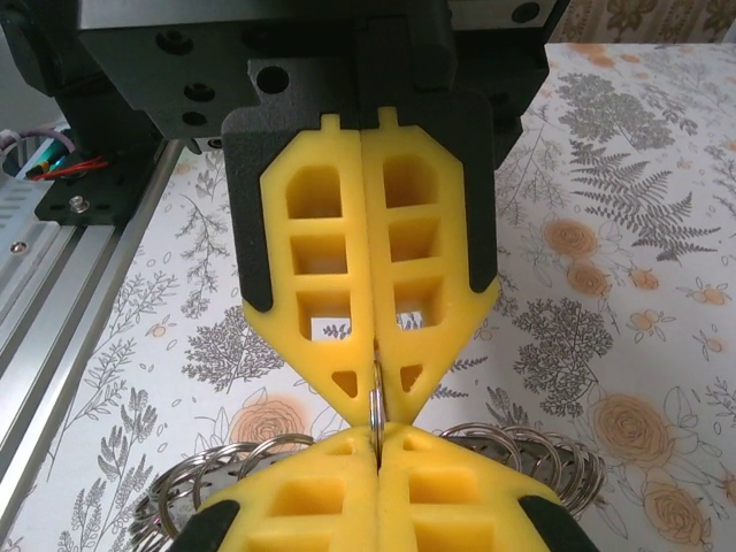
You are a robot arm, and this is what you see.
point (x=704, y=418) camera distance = 24.4 centimeters
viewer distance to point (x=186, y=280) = 30.7 centimeters
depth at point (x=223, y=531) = 5.7 centimeters
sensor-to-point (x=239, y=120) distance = 8.5 centimeters
